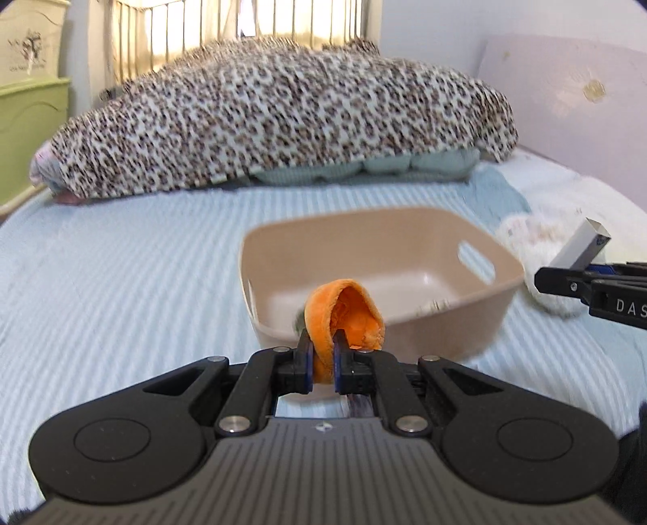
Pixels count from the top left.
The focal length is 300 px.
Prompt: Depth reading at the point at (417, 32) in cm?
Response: 107.3 cm.

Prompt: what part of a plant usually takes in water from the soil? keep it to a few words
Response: the roots

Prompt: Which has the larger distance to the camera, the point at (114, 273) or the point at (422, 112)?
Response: The point at (422, 112).

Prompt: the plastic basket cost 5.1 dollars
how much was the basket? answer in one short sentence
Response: the basket cost 5.1 dollars.

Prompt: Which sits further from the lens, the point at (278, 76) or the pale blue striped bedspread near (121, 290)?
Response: The point at (278, 76).

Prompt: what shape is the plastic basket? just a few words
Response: rectangular with rounded corners

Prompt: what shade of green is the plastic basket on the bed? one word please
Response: beige

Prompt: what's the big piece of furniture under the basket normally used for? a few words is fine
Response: sleeping on

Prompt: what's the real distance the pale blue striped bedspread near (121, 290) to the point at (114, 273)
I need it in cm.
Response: 6.1 cm.

